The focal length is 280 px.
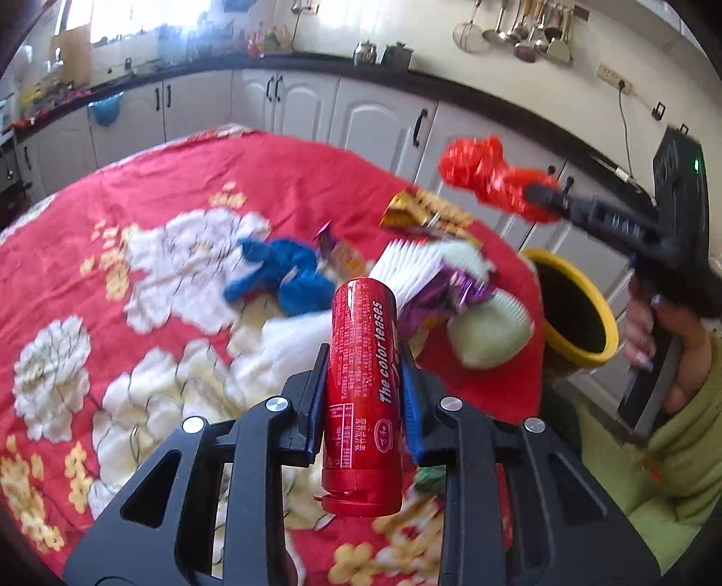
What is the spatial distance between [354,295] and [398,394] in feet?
0.141

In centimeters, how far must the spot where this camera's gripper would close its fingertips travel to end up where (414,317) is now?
7.8

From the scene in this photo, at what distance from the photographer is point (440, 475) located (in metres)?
0.122

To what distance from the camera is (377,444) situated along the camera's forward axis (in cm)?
7.4

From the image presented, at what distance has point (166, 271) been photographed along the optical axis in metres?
0.199

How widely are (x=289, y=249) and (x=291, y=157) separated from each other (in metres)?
0.265

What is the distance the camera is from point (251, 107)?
3.760ft

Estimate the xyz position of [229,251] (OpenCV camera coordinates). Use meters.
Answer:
(-0.122, -0.033, 0.237)

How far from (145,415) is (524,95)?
4.726 ft

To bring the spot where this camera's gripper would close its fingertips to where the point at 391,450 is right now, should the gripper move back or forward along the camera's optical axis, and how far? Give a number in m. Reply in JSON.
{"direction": "back", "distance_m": 0.055}

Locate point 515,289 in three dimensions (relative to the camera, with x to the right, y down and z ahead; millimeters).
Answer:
(180, 3, 289)

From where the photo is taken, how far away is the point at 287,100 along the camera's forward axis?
994 mm

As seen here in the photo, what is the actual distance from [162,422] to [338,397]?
12.1cm

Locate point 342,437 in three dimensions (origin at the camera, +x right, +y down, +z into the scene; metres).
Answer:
(-0.006, 0.046, 0.076)

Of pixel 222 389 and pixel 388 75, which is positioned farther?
pixel 388 75

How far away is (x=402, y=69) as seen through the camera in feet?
3.391

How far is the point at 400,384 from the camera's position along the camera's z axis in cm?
9.3

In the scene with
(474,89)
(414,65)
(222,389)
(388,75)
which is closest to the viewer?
(222,389)

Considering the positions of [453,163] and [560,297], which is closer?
[453,163]

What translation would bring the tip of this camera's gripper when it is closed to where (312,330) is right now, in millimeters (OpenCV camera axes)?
(-29, -9, 34)

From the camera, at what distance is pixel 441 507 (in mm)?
122

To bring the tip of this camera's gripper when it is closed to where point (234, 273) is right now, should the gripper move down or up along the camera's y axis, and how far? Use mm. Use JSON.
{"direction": "up", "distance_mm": 47}

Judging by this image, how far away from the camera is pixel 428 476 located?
0.122 metres

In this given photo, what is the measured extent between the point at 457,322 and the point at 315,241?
0.140 meters

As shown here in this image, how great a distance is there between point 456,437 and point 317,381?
49 millimetres

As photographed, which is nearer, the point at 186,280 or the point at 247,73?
the point at 186,280

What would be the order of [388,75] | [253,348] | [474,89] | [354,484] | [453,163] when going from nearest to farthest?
[354,484] → [253,348] → [453,163] → [388,75] → [474,89]
